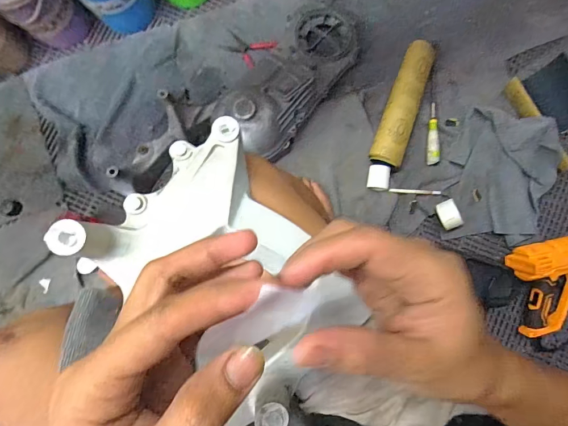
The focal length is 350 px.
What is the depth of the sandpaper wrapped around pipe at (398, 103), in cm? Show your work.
Edges: (424, 39), (383, 163)
Physical size ≈ 29.7 cm
Size in the image = √((424 - 383)² + (163 - 39)²) = 131 px
Distance from the camera = focal length × physical size / size in the image = 350 × 29.7 / 131 = 79.4 cm
